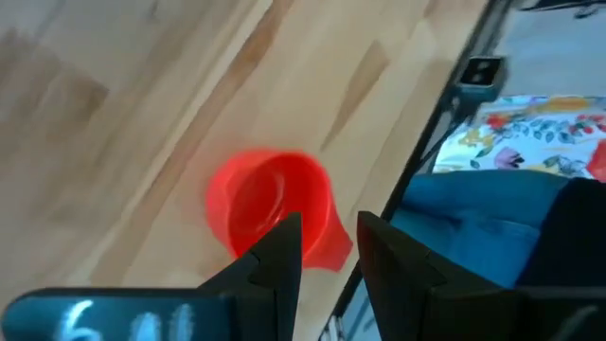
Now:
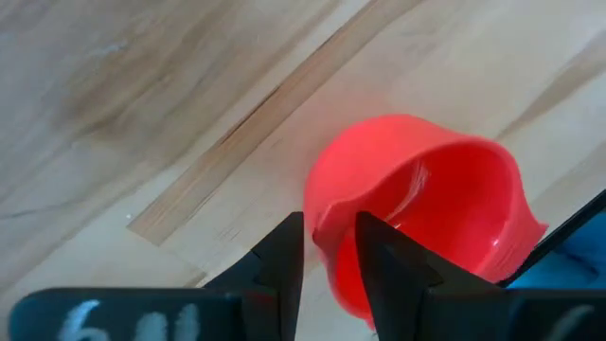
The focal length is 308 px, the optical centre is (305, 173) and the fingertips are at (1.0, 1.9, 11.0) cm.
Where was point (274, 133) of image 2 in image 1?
[175, 186]
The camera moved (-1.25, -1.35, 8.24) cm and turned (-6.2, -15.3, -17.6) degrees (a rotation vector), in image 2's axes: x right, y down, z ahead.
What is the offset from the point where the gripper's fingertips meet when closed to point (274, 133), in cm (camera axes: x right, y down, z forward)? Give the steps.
In image 1: (175, 186)
Lens distortion: small
With the camera's turn undone = (175, 186) rotated by (6.2, 15.3, 17.6) degrees = (269, 128)
Disparity in x = 269 − 274 = -5 px, too small to triangulate
Depth by eye ≈ 12.6 cm
Right of the camera = (x − centre x) × depth ÷ focal length = (274 − 305) × 12.6 ÷ 308 = -1.3 cm
Down from the camera = (y − centre y) × depth ÷ focal length = (133 − 173) × 12.6 ÷ 308 = -1.6 cm
From the fingertips = (right, down, depth) − fingertips = (-1.3, -1.6, 12.6) − (1.0, 1.9, 11.0) = (-2.3, -3.5, 1.6) cm
Is that point where the fingertips would close? no
